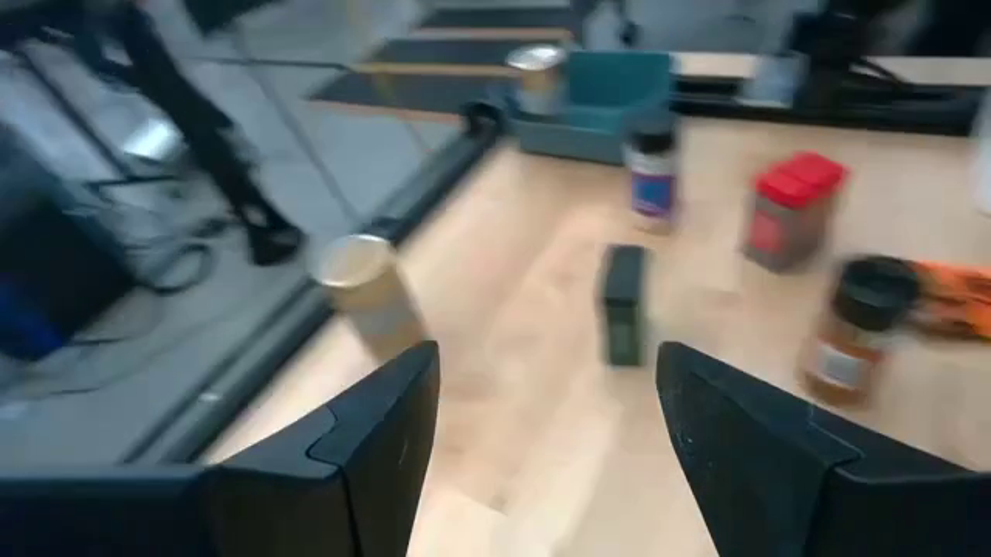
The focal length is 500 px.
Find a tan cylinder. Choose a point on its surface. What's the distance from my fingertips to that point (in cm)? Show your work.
Where the fingertips would meet: pixel (545, 371), depth ≈ 11.0 cm
Tan cylinder: pixel (356, 271), depth ≈ 38.0 cm
Forward = object depth − fingertip depth = 38.0 − 11.0 = 27.0 cm
Right of the fingertips ≈ -11.8 cm
Down from the fingertips ≈ -2.8 cm
Straight-line distance = √(forward² + right² + down²) = √(27.0² + (-11.8)² + (-2.8)²) = 29.6 cm
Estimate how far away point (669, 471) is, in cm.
33.7
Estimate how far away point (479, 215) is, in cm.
57.9
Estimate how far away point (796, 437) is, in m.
0.064
